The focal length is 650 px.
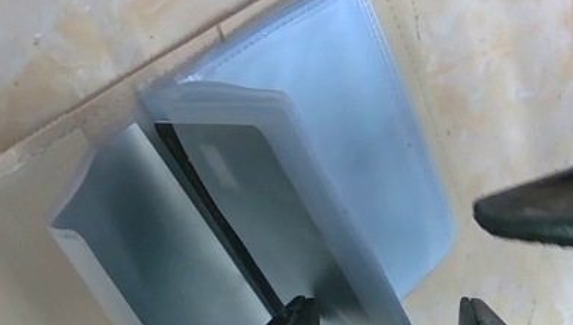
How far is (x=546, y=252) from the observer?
0.265 meters

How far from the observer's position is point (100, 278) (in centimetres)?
15.2

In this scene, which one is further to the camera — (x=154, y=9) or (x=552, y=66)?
(x=552, y=66)

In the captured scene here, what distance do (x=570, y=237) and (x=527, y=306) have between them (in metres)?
0.149

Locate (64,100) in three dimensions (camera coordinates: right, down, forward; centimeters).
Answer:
(-4.8, -1.3, 15.2)

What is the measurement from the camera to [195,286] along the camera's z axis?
0.516 feet

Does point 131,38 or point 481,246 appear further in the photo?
point 481,246

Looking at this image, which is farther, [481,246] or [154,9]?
[481,246]

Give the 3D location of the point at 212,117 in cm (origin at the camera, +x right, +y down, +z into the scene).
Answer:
(-1.3, -0.8, 11.9)

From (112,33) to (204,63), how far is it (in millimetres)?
24

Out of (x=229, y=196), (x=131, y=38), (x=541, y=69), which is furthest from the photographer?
(x=541, y=69)

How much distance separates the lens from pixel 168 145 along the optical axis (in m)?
0.154

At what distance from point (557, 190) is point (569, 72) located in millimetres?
158

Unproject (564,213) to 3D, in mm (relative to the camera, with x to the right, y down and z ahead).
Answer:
(56, 10, 124)

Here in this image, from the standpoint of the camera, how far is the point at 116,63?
158 millimetres

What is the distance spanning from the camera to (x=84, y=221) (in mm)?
149

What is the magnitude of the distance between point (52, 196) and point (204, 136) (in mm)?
44

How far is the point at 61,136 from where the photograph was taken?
15.1cm

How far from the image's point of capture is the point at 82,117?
154 millimetres

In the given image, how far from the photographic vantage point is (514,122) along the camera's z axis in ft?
0.815

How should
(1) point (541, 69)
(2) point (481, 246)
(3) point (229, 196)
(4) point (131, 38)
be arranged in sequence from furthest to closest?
(1) point (541, 69), (2) point (481, 246), (4) point (131, 38), (3) point (229, 196)

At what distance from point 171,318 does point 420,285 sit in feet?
0.318
